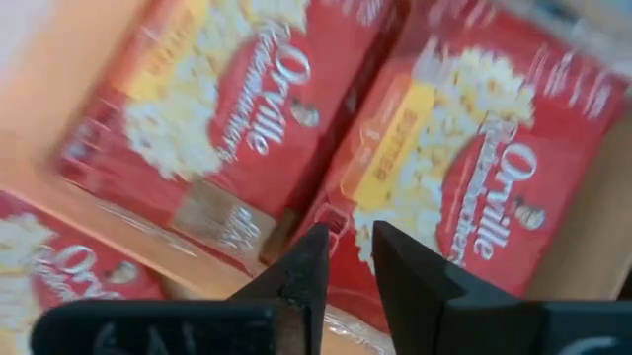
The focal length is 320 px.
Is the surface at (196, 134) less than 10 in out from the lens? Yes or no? Yes
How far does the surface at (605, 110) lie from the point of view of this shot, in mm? About 135 mm
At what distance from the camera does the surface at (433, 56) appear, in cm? About 13.5 cm
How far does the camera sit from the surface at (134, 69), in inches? About 5.2 in
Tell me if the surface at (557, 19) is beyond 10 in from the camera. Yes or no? No
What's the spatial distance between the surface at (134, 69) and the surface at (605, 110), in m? About 0.200 m
